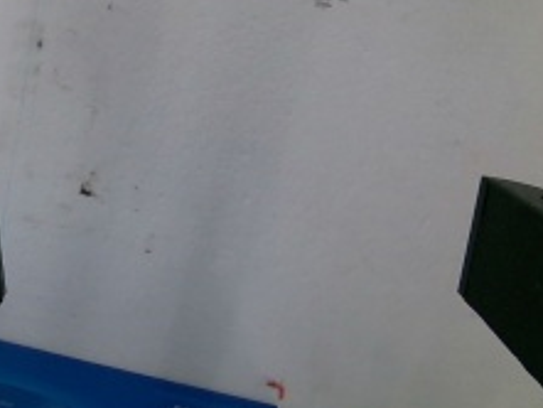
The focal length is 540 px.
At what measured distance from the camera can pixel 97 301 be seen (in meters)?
0.259

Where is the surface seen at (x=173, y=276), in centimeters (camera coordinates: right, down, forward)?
(-4.9, 3.6, 26.1)

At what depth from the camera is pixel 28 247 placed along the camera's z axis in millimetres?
255

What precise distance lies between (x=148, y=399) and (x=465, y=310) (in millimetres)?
155

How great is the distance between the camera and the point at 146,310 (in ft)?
0.857

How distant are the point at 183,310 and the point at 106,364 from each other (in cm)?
4.9

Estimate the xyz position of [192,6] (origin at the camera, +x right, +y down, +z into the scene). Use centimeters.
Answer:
(-3.8, -9.4, 24.9)

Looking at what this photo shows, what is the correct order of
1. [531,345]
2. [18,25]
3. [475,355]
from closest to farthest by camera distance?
[531,345]
[18,25]
[475,355]

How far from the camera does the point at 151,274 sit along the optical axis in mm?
260

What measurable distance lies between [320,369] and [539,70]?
172mm

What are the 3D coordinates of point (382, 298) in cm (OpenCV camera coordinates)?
(5.1, 4.5, 26.8)

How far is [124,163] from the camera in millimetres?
254

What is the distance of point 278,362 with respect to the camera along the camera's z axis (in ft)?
0.879

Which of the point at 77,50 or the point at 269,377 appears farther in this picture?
the point at 269,377

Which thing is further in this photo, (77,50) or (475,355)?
(475,355)

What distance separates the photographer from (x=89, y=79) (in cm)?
24.9

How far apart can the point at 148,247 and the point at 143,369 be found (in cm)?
6.3

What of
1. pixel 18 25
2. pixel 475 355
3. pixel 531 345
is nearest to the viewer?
pixel 531 345

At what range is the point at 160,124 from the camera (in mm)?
253

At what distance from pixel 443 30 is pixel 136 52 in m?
0.143

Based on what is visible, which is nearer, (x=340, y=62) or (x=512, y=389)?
(x=340, y=62)

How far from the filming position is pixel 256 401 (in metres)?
0.269

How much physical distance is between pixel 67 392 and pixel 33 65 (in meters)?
0.156
